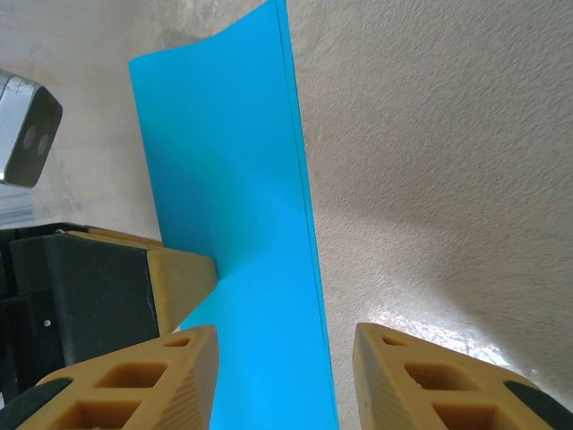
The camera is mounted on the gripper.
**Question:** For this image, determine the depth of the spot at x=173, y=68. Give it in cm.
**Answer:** Roughly 17.2 centimetres from the viewpoint.

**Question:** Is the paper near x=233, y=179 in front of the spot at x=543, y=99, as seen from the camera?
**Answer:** no

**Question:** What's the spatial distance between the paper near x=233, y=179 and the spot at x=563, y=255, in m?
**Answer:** They're about 0.118 metres apart.

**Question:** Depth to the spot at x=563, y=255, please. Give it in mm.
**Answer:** The spot at x=563, y=255 sits about 78 millimetres away.

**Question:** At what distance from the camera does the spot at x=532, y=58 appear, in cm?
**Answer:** About 7.5 centimetres from the camera.

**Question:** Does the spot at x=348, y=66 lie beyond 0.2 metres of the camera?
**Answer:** no

